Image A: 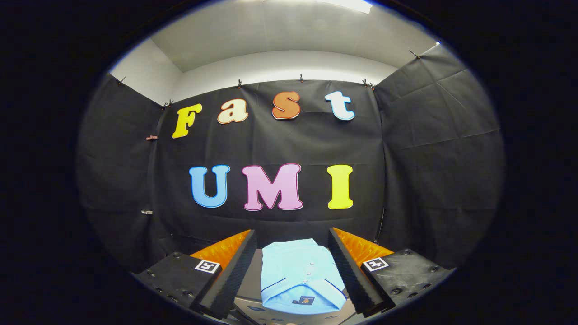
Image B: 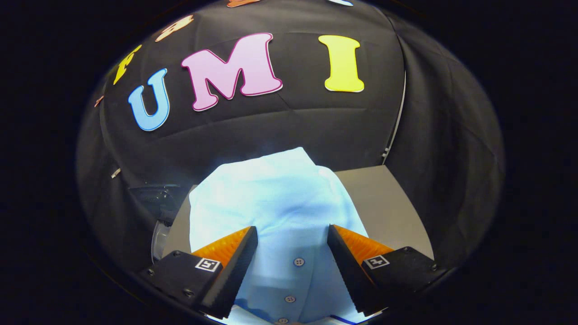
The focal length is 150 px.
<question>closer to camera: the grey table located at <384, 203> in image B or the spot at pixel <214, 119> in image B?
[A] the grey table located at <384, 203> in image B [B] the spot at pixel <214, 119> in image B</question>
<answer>[A] the grey table located at <384, 203> in image B</answer>
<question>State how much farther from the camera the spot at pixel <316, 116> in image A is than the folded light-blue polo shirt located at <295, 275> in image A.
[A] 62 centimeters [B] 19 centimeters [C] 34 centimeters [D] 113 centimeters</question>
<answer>[A] 62 centimeters</answer>
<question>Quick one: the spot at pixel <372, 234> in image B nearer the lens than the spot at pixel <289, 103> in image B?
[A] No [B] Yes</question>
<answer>[B] Yes</answer>
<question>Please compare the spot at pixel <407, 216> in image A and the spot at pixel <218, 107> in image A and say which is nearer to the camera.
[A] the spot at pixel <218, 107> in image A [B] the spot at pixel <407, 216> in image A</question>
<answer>[B] the spot at pixel <407, 216> in image A</answer>
